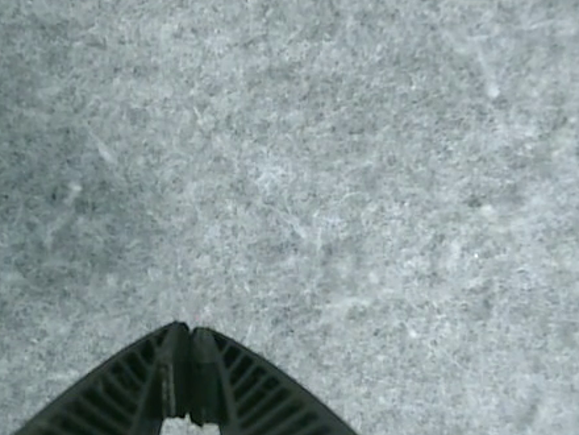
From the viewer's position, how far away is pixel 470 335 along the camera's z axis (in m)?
0.171

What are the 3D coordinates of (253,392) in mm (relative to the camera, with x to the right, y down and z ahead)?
(-6, 31, 104)

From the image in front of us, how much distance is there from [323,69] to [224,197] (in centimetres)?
4.5

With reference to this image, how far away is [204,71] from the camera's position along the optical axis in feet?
0.561

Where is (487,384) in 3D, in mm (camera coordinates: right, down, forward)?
(55, 47, 172)

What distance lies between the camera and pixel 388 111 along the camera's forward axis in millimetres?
170

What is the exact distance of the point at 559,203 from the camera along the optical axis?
0.557ft

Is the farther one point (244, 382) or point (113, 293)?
point (113, 293)

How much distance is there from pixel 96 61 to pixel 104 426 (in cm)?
11.6

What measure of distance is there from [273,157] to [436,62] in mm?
52

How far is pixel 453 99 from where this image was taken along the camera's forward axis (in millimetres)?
169

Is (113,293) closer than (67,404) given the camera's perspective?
No

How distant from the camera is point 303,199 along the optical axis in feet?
0.562

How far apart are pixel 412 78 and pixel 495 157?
0.032 m

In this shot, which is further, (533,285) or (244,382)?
(533,285)

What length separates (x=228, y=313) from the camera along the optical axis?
173 mm

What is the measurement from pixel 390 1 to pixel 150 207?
8.8 cm

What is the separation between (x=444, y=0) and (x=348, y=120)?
41 mm

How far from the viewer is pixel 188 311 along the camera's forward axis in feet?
0.566

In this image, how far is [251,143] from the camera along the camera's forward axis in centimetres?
17.1

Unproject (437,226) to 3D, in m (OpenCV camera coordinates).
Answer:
(0.041, 0.002, 0.171)
